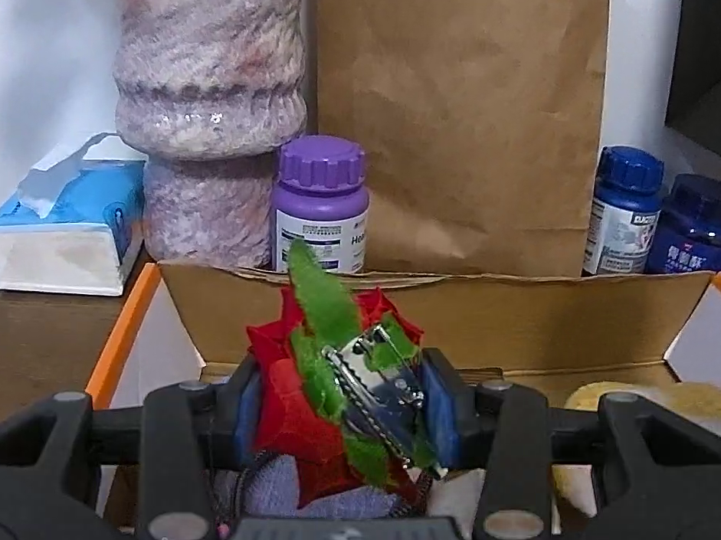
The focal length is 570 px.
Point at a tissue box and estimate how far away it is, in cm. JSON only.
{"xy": [69, 223], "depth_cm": 34.2}
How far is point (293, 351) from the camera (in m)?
0.13
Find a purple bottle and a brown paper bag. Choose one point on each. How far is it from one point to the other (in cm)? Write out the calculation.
Purple bottle: pixel (322, 207), depth ≈ 35.1 cm
Brown paper bag: pixel (460, 77), depth ≈ 36.0 cm
Offset in the image plane ≈ 12.3 cm
Depth offset = 36.0 − 35.1 = 0.9 cm
Distance = √(offset in the image plane² + depth offset²) = √(12.3² + 0.9²) = 12.3 cm
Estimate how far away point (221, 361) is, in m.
0.30
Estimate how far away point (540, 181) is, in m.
0.38
